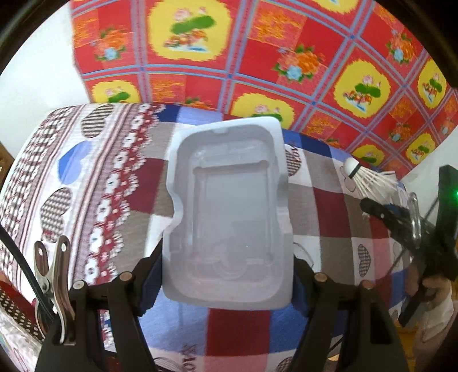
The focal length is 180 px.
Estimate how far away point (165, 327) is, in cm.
14.1
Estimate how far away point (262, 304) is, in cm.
7.2
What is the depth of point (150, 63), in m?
0.202
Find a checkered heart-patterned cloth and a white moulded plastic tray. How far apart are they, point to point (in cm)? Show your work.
Checkered heart-patterned cloth: at (329, 206), depth: about 23.9 cm
White moulded plastic tray: at (229, 217), depth: about 10.2 cm
Offset across the image: about 16.5 cm
Depth offset = 23.9 - 10.2 = 13.7 cm
Total distance = sqrt(offset across the image^2 + depth offset^2) = sqrt(16.5^2 + 13.7^2) = 21.4 cm
